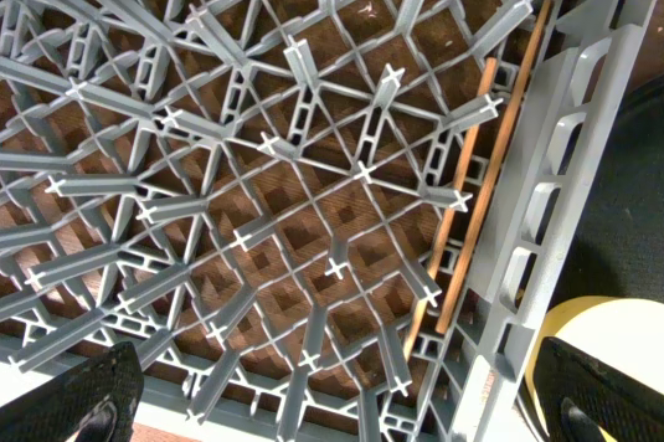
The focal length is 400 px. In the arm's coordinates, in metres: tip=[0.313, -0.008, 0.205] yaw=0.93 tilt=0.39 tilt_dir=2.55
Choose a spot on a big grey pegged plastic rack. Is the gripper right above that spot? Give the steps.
Big grey pegged plastic rack: pixel (13, 257)
Spot straight below the gripper: (343, 263)
Error right in the picture ≈ -0.260 m
Error up in the picture ≈ -0.013 m
Picture right, in the arm's axes = (cos(yaw), sin(yaw)) = (cos(0.93), sin(0.93)) = (0.598, 0.802)
Picture up, in the arm's axes = (-sin(yaw), cos(yaw)) = (-0.802, 0.598)
Move = error right × picture right + error up × picture up = -0.260 × (0.598, 0.802) + (-0.013) × (-0.802, 0.598) = (-0.145, -0.216) m
Target = tip + move = (0.313, -0.008) + (-0.145, -0.216) = (0.168, -0.224) m
Length of the move = √((-0.145)² + (-0.216)²) = 0.260 m
Lined up (within 0.02 m)? 0.260 ≥ 0.02, so no
